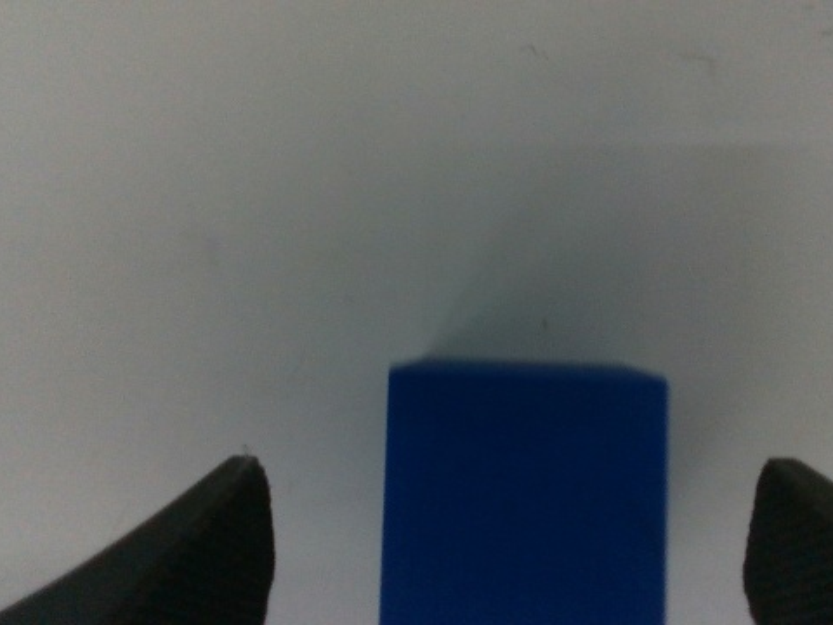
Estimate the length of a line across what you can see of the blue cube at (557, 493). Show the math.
Actual size: about 4.8 cm
Endpoints: (383, 491), (665, 495)
Apparent size = sqrt((665 - 383)^2 + (495 - 491)^2) = 282 px
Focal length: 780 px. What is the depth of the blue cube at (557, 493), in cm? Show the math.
Distance = focal length * actual size / apparent size = 780 * 4.8 / 282 = 13.3 cm
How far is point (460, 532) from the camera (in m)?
0.133
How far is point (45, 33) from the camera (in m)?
0.193
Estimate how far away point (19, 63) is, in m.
0.193
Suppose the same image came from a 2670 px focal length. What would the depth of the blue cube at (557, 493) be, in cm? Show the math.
Distance = focal length * actual size / apparent size = 2670 * 4.8 / 282 = 45.4 cm
